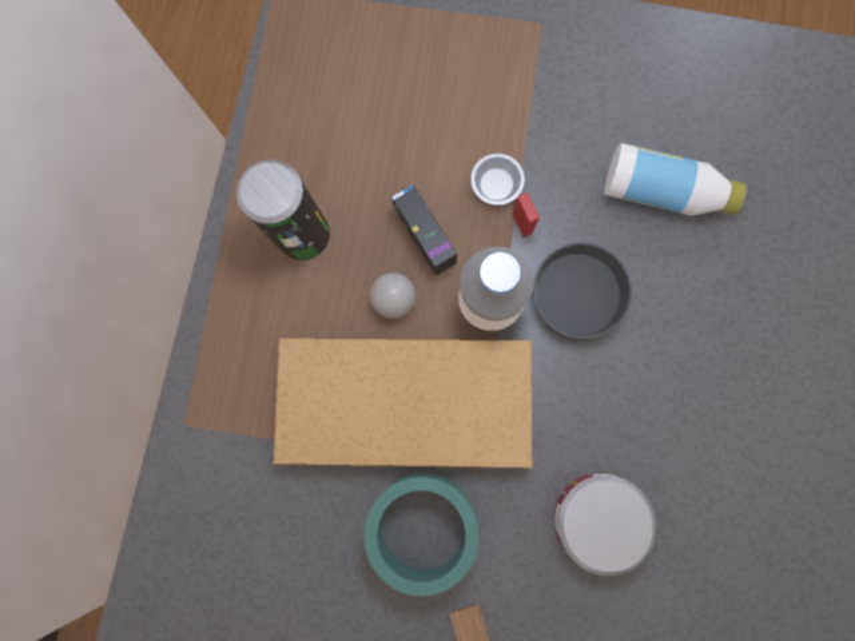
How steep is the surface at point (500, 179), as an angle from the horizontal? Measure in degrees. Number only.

0

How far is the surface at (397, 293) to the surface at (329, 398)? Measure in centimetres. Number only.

11.4

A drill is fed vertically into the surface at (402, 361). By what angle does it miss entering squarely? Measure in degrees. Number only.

0

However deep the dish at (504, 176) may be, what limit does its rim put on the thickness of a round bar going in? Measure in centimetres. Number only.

4.5

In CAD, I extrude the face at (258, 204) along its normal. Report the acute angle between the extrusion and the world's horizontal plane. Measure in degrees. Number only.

90

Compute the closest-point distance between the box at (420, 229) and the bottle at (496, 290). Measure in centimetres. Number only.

1.8

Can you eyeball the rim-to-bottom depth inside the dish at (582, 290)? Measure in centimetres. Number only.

2.2

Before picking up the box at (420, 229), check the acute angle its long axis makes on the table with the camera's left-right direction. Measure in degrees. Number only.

59

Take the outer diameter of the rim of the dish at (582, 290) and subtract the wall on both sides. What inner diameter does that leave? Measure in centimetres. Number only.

8.7

